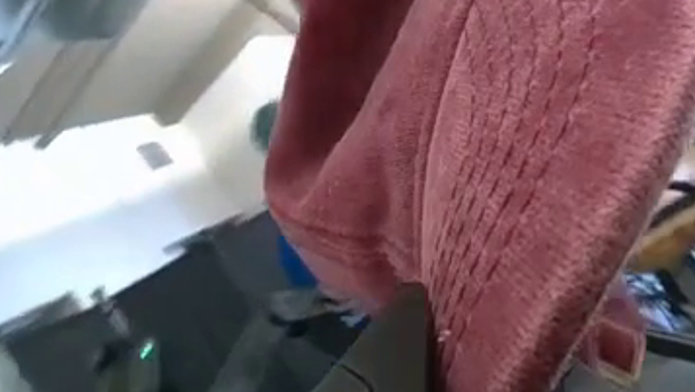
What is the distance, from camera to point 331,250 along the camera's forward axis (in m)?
0.143

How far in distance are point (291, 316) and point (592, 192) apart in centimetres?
71.0

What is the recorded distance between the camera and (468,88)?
0.098 metres

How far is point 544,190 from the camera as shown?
0.078 meters

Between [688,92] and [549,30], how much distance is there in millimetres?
24

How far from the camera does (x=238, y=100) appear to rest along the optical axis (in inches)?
165.02

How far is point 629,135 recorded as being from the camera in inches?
2.69

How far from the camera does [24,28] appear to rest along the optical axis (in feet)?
7.414

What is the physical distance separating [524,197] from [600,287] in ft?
0.055

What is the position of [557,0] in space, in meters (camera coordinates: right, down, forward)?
(0.028, -0.026, 0.084)

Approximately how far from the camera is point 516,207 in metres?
0.081

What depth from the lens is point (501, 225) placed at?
0.272ft

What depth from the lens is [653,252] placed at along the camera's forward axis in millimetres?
1561

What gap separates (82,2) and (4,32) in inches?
11.73

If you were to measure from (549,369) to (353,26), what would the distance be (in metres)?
0.100

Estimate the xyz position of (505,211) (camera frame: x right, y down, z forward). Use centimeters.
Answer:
(2.1, 0.2, 8.3)

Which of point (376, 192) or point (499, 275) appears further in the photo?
point (376, 192)

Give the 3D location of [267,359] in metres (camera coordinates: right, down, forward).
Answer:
(-0.097, 0.201, 0.785)

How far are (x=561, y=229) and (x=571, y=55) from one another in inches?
0.90

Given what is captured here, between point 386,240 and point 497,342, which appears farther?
point 386,240

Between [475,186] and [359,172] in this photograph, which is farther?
[359,172]
